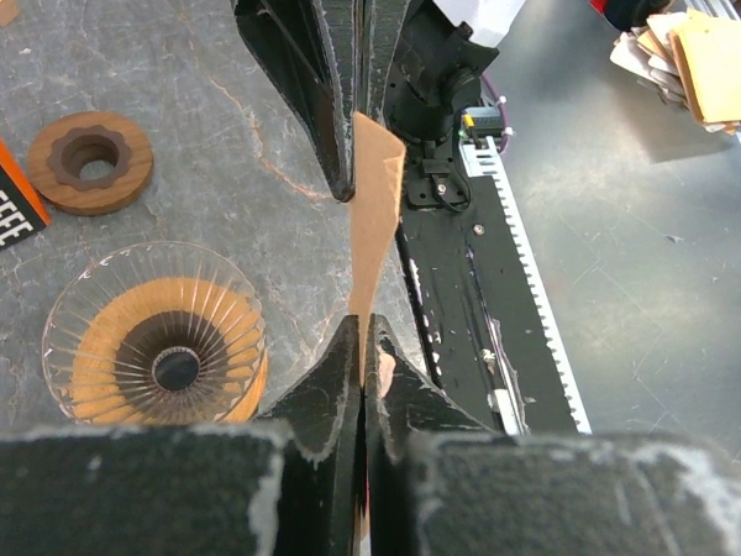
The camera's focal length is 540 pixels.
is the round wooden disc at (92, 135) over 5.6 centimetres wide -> yes
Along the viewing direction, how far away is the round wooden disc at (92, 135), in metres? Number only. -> 0.466
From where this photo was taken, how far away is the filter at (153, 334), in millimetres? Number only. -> 291
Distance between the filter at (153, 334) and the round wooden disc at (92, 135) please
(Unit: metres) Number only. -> 0.263
